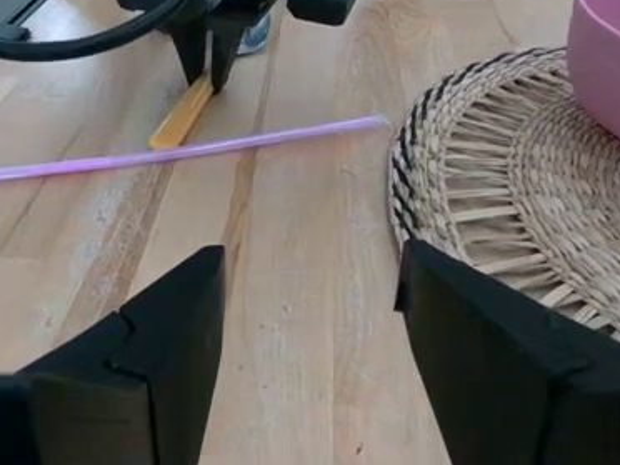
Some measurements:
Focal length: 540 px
Measured along the approach axis, the fingertips are short of the thin pink straw by 206 mm.
The lateral offset of the thin pink straw from the gripper fingertips is 124 mm to the left.
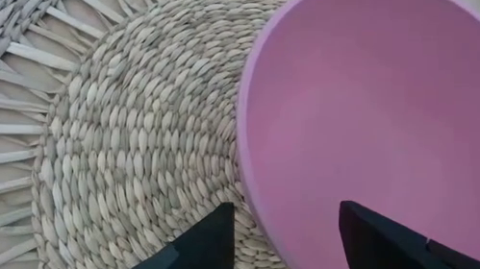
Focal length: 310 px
Measured along the approach axis, the fingertips are short of the bowl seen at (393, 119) by 76 mm.
The lateral offset of the bowl from the gripper fingertips is 67 mm to the right.
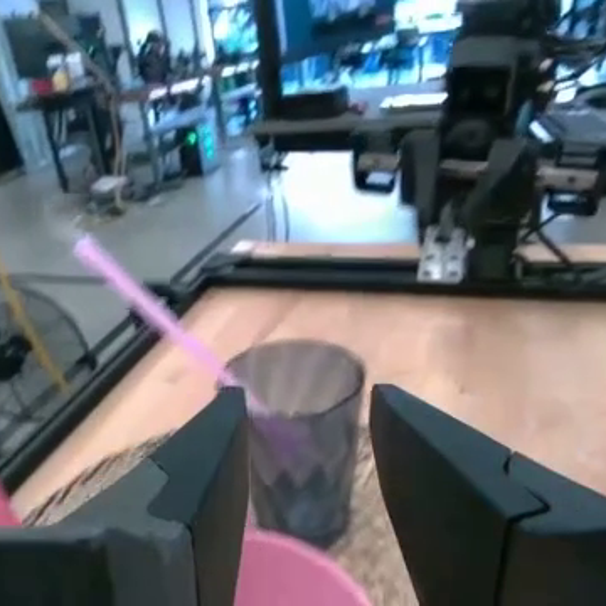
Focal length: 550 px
Measured along the approach axis, the fingertips are short of the cup seen at (302, 376) by 228 mm.
